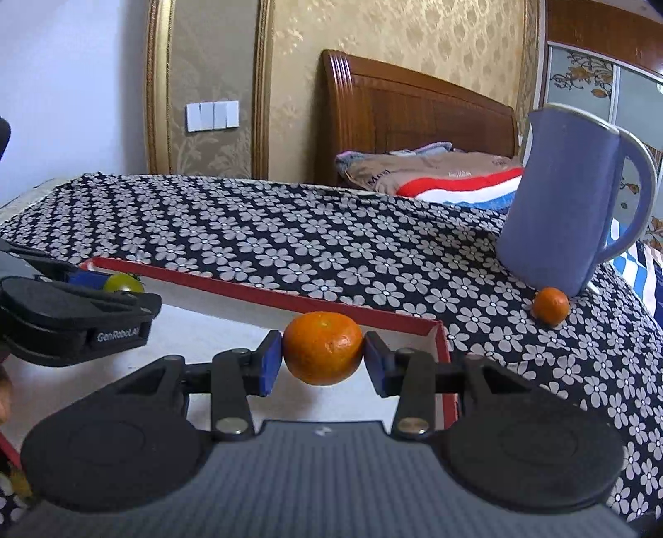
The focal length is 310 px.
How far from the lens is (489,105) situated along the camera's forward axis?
1644 mm

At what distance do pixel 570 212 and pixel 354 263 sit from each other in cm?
27.4

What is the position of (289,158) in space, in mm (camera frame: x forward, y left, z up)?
(1138, 124, 398)

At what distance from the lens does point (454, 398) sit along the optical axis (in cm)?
14.8

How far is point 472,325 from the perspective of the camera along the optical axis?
260mm

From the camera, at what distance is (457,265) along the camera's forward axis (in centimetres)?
35.5

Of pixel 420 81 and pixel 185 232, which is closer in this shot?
pixel 185 232

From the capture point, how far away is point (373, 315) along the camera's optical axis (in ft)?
0.71

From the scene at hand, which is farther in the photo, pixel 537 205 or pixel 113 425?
pixel 537 205

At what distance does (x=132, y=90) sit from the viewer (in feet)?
2.40

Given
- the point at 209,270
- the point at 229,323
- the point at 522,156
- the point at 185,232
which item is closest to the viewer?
the point at 229,323

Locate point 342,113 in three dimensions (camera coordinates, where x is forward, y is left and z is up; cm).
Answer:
(104.7, -7.6, 54.7)

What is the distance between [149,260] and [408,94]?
1313 mm

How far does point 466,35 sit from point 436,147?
2.900 feet

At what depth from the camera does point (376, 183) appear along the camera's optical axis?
3.059ft

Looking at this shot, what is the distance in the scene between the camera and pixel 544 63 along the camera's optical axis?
207.2cm

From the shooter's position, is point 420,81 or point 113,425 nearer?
point 113,425

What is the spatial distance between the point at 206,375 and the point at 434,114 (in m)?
1.58

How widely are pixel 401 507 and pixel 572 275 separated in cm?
40.2

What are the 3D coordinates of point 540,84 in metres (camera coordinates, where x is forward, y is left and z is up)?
(2.143, -2.209, 1.800)

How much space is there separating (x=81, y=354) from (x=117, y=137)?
1.00 meters

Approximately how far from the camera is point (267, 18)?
76.3 centimetres

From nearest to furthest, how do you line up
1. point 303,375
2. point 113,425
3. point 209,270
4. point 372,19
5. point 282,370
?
point 113,425 < point 303,375 < point 282,370 < point 209,270 < point 372,19
